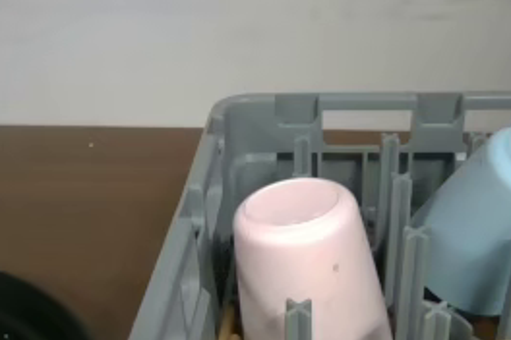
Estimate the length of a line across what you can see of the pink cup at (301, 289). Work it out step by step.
Physical size ≈ 6.5 cm
Opposite edges: (239, 302), (376, 274)
Apparent size = √((376 - 239)² + (302 - 274)²) = 140 px
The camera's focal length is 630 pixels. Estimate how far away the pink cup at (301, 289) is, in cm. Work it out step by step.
Depth = focal length · physical size / apparent size = 630 · 6.5 / 140 = 29.2 cm
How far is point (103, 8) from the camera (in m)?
0.600
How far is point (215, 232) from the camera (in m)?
0.355
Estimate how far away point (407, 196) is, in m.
0.335
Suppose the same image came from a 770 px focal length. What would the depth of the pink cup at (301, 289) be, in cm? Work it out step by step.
Depth = focal length · physical size / apparent size = 770 · 6.5 / 140 = 35.8 cm
